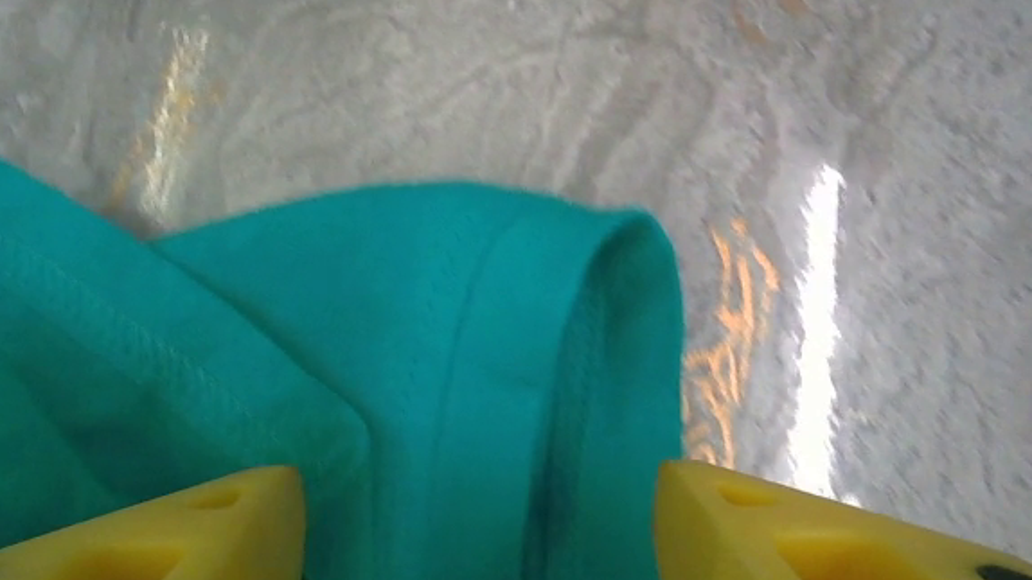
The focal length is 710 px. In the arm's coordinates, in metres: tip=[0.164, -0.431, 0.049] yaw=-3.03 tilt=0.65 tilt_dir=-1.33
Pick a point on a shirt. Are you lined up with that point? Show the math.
Shirt: pixel (423, 327)
Spot straight below the gripper: (483, 489)
Offset right in the image ≈ -0.008 m
Offset up in the image ≈ 0.024 m
Image right, in the arm's axes = (cos(yaw), sin(yaw)) = (cos(-3.03), sin(-3.03)) = (-0.994, -0.111)
Image up, in the arm's axes = (-sin(yaw), cos(yaw)) = (0.111, -0.994)
Move = offset right × image right + offset up × image up = -0.008 × (-0.994, -0.111) + 0.024 × (0.111, -0.994) = (0.011, -0.023) m
Goal = tip + move = (0.164, -0.431) + (0.011, -0.023) = (0.175, -0.454) m
Distance to move = √(0.011² + (-0.023)²) = 0.025 m
Lined up (within 0.02 m)? 0.025 ≥ 0.02, so no
